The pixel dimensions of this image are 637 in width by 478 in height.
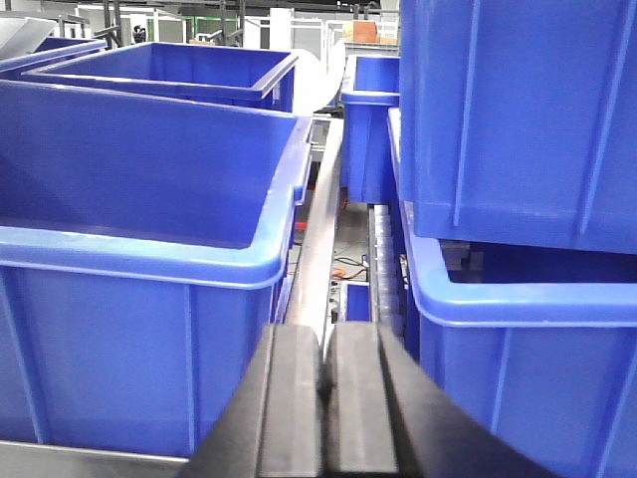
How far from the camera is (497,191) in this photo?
11.43 inches

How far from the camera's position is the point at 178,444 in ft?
1.034

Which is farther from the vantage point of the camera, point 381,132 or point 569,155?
point 381,132

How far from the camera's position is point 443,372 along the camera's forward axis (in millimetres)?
276

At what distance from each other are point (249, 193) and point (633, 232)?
1.294ft

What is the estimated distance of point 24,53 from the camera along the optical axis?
937mm

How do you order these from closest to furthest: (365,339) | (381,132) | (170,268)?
(365,339), (170,268), (381,132)

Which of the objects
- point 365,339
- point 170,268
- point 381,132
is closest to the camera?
point 365,339

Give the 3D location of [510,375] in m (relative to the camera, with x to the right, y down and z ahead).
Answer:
(0.106, 0.085, 0.273)

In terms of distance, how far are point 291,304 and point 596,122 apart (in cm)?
28.6

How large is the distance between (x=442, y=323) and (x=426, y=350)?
3.7cm

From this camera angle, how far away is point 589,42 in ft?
0.828

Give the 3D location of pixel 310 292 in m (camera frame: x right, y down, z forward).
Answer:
(-0.008, 0.067, 0.469)

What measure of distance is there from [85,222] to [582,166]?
53.9 centimetres

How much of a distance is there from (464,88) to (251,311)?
0.556 ft

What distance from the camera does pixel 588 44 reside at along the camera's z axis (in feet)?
0.830

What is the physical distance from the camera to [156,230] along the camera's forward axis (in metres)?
0.604

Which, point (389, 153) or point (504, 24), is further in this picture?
point (389, 153)

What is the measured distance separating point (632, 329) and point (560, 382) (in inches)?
1.88

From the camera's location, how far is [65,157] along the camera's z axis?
1.865ft

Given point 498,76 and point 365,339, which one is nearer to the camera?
point 365,339

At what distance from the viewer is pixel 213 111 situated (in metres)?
0.542

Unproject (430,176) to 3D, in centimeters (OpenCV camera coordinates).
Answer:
(6.7, -2.7, 29.4)
